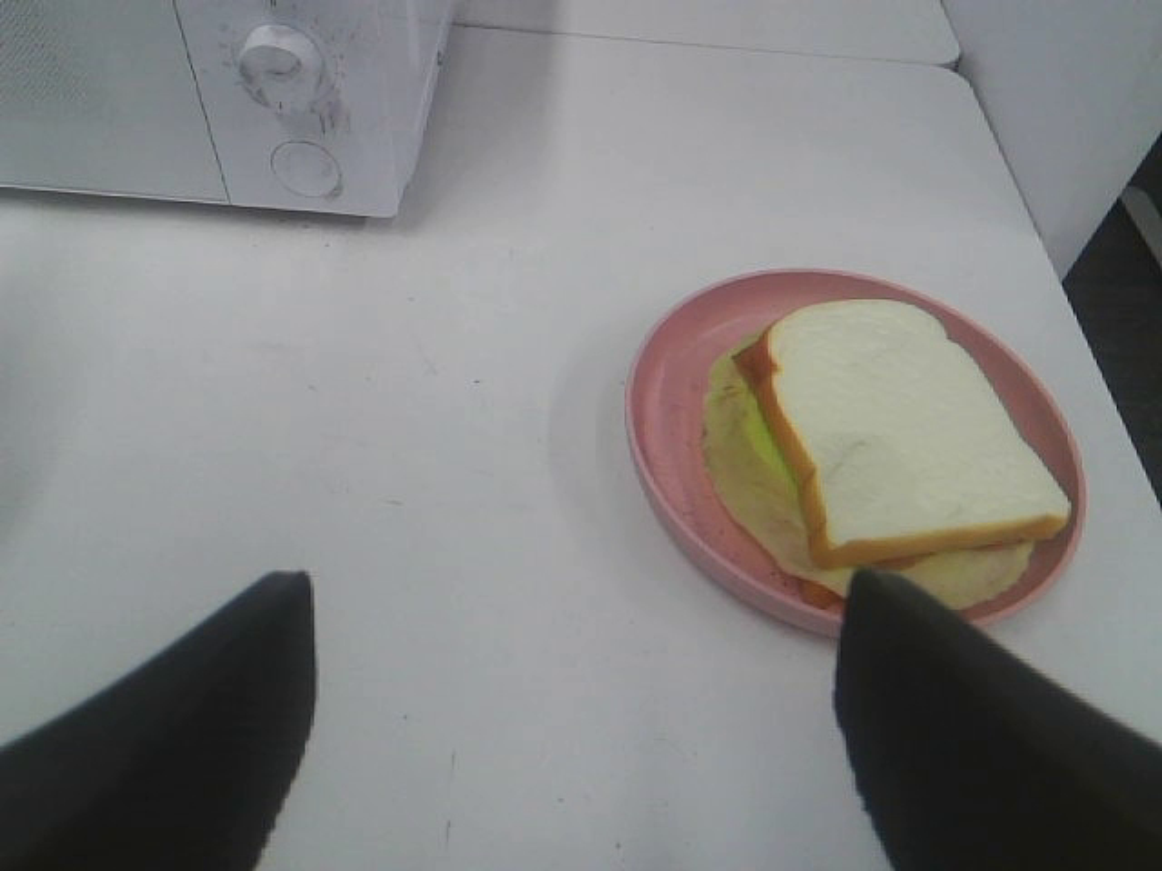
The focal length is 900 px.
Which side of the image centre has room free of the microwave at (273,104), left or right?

Right

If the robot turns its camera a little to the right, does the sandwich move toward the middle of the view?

Yes

